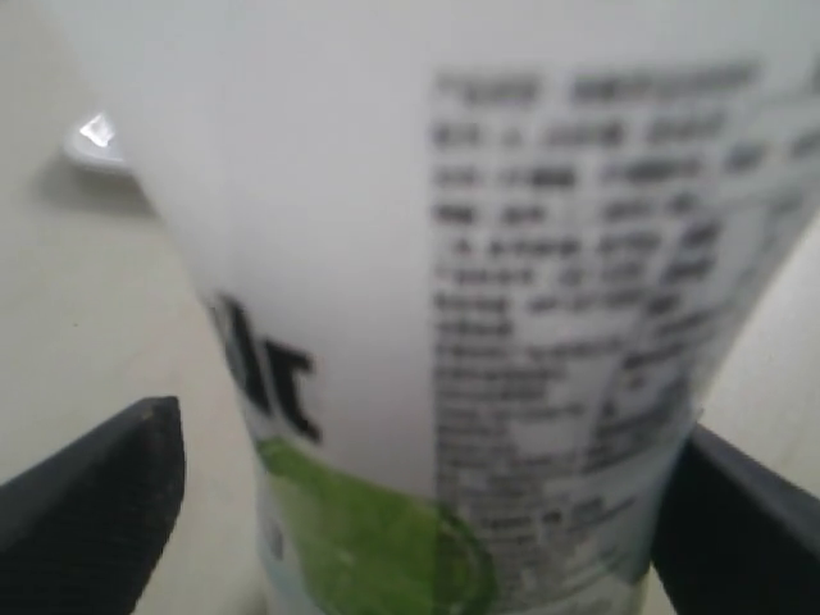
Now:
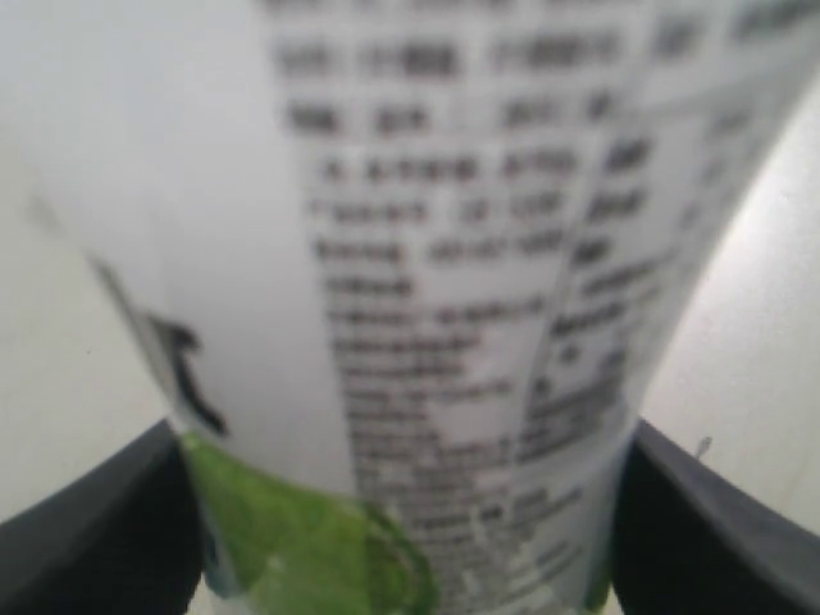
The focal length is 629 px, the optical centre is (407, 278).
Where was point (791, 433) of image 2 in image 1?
[794, 406]
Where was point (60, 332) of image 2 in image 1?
[51, 307]
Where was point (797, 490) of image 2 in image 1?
[800, 462]
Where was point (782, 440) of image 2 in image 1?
[784, 412]
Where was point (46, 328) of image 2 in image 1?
[37, 303]
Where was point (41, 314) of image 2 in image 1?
[33, 290]
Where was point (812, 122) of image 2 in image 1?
out of view
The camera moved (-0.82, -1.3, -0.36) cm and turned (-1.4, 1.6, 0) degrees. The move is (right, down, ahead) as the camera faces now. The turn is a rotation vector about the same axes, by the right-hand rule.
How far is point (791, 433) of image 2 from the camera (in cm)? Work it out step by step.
In image 1: (794, 406)
Lens distortion: small
With the camera's turn undone = (794, 406) rotated by (1.4, -1.6, 0) degrees = (768, 388)
Shift in y = 388 - 433 = -45 px
Pixels from centre = 388 - 278 = 110 px
Depth = (focal length × move down - pixels from centre × move ahead) / shift = (629 × (-1.3) - 110 × (-0.36)) / (-45) = (-817.7 - (-39.6)) / (-45) = -778.1 / (-45) = 17.3 cm
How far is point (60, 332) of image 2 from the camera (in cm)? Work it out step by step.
In image 1: (51, 307)
Lens distortion: small
With the camera's turn undone = (51, 307) rotated by (1.4, -1.6, 0) degrees = (28, 292)
Shift in y = 292 - 332 = -40 px
Pixels from centre = 292 - 278 = 14 px
Depth = (focal length × move down - pixels from centre × move ahead) / shift = (629 × (-1.3) - 14 × (-0.36)) / (-40) = (-817.7 - (-5.04)) / (-40) = -812.66 / (-40) = 20.3 cm
